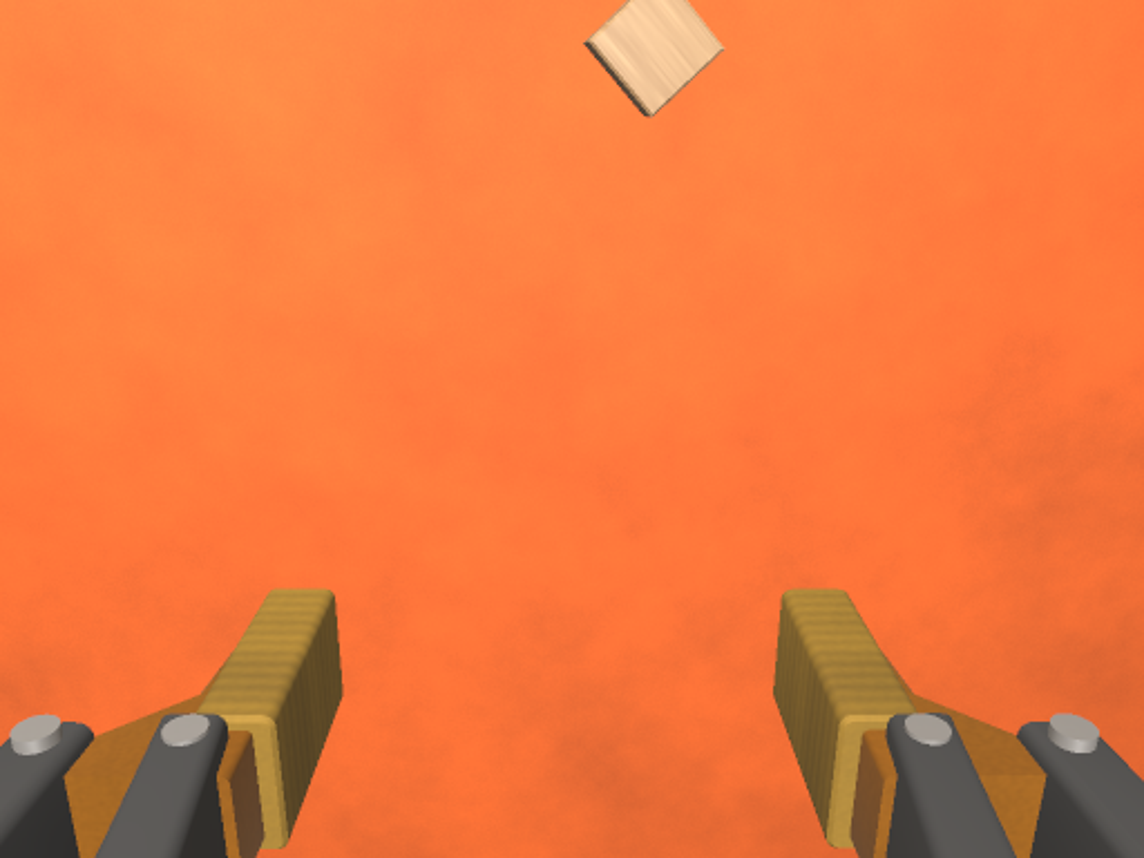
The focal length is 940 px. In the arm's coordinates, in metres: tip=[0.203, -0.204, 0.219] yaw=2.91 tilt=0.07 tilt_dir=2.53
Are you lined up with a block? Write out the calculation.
Block: pixel (653, 50)
Spot straight below the gripper: (517, 297)
Offset right in the picture ~ 0.042 m
Offset up in the picture ~ 0.083 m
Picture right, in the arm's axes = (cos(yaw), sin(yaw)) = (cos(2.91), sin(2.91)) = (-0.973, 0.230)
Picture up, in the arm's axes = (-sin(yaw), cos(yaw)) = (-0.230, -0.973)
Move = offset right * picture right + offset up * picture up = 0.042 * (-0.973, 0.230) + 0.083 * (-0.230, -0.973) = (-0.060, -0.071) m
New position = tip + move = (0.203, -0.204) + (-0.060, -0.071) = (0.143, -0.275) m
Length of the move = sqrt((-0.060)**2 + (-0.071)**2) = 0.093 m
Lined up (within 0.02 m)? 0.093 >= 0.02, so no
